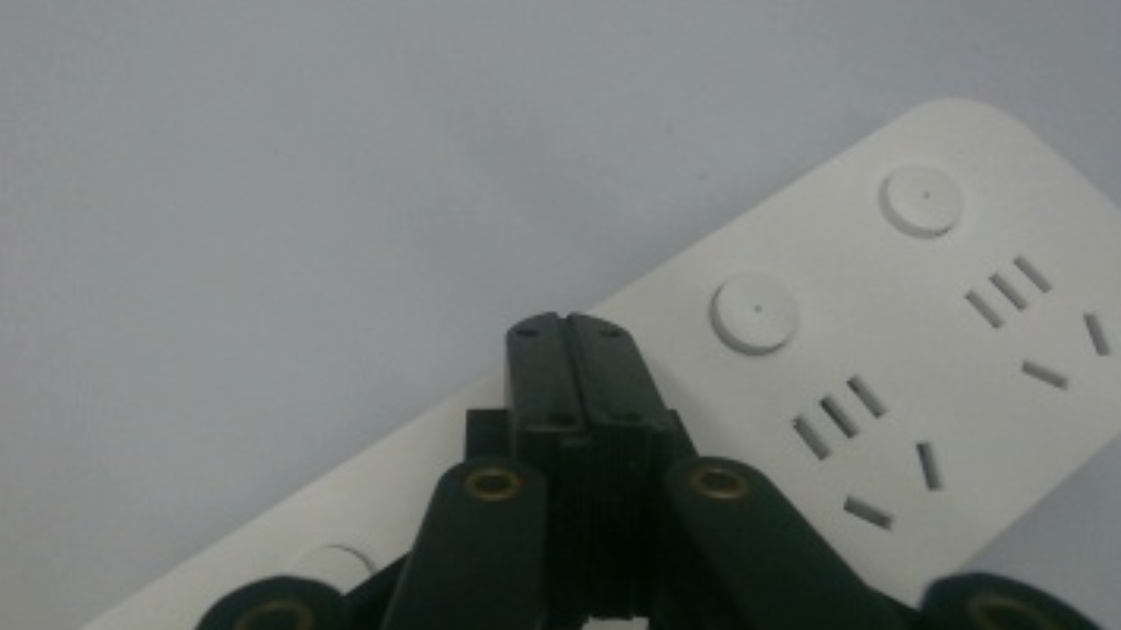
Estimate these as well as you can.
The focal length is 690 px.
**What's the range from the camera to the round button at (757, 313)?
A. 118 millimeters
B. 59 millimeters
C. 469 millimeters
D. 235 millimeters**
A

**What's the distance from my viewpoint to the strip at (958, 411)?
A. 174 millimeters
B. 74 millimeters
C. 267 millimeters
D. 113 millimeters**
D

